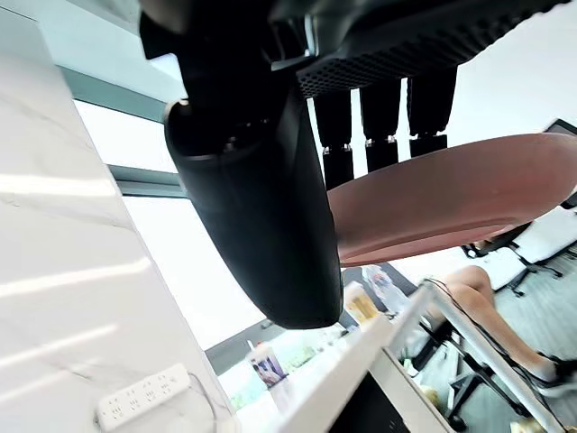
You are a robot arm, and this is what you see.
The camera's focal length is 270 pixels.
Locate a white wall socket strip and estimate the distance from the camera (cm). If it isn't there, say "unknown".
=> (143, 395), 63.6 centimeters
